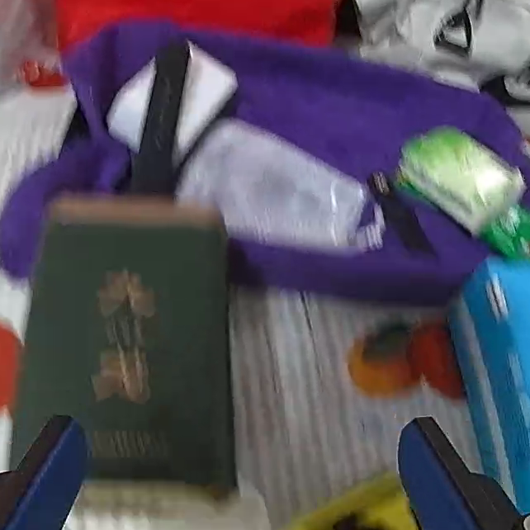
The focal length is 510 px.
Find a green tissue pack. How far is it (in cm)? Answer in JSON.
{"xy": [456, 172], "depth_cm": 30.2}
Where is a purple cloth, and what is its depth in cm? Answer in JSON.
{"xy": [316, 131], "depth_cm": 35.4}
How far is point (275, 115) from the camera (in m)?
0.354
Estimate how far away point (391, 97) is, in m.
0.383
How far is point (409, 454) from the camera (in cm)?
10.5
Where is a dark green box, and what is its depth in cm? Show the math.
Pixel: (127, 354)
Endpoints: (24, 329), (230, 349)
Span in the image = sqrt((230 - 24)^2 + (349 - 329)^2) = 207 px
Actual span ≈ 7.6 cm
Depth = focal length * actual span / span in the image = 510 * 7.6 / 207 = 18.7 cm
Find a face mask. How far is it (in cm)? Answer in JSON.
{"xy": [275, 189], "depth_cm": 29.9}
